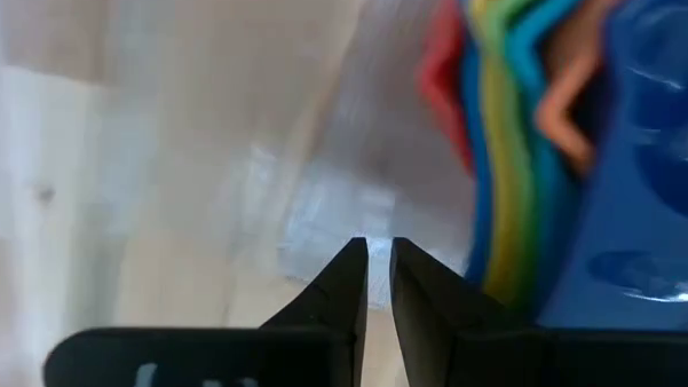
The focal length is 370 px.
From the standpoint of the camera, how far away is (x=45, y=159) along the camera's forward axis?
148 millimetres

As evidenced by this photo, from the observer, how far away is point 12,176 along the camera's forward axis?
0.494 ft

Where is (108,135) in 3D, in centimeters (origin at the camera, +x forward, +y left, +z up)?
(14.4, 9.2, 2.3)

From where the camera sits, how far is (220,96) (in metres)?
0.138

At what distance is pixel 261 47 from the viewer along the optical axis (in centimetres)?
13.2

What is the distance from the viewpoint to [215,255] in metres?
0.162

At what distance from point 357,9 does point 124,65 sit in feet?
0.287

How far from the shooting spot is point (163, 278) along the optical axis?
0.548 ft

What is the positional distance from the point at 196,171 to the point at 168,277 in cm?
5.4

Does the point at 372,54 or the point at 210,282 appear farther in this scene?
the point at 210,282

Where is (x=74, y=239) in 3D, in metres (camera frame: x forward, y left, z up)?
(0.160, 0.118, -0.020)

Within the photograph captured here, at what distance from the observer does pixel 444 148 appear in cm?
14.4

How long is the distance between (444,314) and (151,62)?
132 millimetres

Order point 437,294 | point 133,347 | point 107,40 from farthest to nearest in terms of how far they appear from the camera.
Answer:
point 107,40, point 437,294, point 133,347

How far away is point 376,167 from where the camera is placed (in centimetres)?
14.8

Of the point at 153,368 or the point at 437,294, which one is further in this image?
the point at 437,294

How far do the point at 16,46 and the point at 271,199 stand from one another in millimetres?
107

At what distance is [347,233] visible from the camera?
0.158 meters

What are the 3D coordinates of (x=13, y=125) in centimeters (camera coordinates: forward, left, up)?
(14.3, 12.9, 2.7)

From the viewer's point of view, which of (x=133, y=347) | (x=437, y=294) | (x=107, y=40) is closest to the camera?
(x=133, y=347)

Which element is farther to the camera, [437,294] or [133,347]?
[437,294]

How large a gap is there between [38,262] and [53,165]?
0.050m

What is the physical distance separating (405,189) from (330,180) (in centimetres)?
3.1
